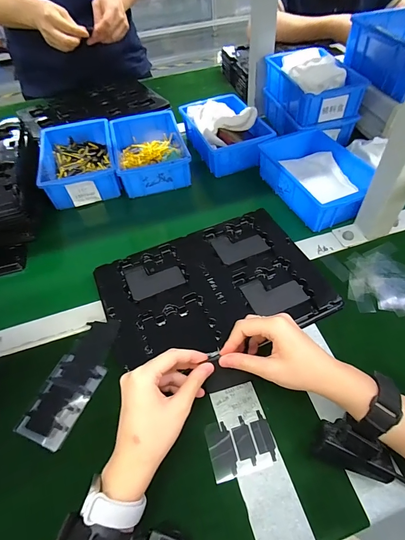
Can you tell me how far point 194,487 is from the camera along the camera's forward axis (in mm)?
311

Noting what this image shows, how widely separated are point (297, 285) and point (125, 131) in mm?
514

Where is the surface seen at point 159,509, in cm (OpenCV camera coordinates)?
(-4.1, 23.2, 29.9)

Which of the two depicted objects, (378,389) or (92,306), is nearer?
(378,389)

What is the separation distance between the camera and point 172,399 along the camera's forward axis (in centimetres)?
30.0

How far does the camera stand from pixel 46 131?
683 mm

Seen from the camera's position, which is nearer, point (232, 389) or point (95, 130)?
point (232, 389)

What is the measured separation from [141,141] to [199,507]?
0.669 m

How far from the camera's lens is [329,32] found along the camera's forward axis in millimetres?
839

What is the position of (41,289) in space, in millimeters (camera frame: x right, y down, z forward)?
(-319, 40, 637)

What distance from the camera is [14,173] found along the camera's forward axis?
55.7cm

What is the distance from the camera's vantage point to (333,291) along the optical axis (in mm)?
433

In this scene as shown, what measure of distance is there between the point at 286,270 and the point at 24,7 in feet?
2.643

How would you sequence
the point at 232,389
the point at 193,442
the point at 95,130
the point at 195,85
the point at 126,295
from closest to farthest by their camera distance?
the point at 193,442 < the point at 232,389 < the point at 126,295 < the point at 95,130 < the point at 195,85

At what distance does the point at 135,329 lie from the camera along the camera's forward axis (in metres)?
0.412

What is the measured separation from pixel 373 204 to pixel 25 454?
1.834 ft

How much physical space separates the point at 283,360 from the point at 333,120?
0.534 metres

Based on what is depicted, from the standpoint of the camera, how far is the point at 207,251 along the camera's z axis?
0.484 metres

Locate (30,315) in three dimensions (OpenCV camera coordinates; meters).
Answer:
(-0.338, 0.091, 0.629)

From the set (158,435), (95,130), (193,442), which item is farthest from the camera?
(95,130)

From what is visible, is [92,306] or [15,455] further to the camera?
[92,306]

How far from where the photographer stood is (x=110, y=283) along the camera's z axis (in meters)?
0.463

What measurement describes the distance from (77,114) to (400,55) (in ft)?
2.408
